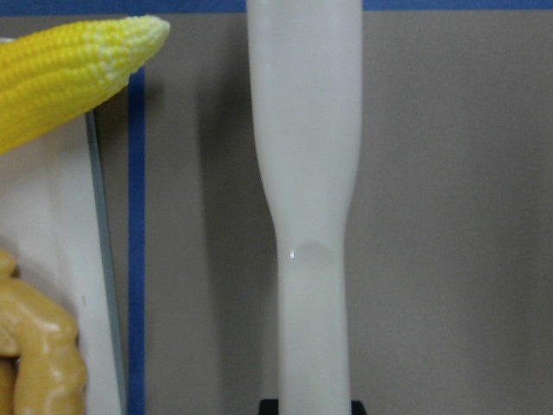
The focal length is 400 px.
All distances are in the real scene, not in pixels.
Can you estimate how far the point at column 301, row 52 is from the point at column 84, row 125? 156 millimeters
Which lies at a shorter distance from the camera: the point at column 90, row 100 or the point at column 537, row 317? the point at column 90, row 100
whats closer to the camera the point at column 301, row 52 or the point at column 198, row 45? the point at column 301, row 52
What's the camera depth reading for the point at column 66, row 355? 218 millimeters
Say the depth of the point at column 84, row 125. 231 millimeters
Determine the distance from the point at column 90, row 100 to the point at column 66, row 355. 137 millimeters
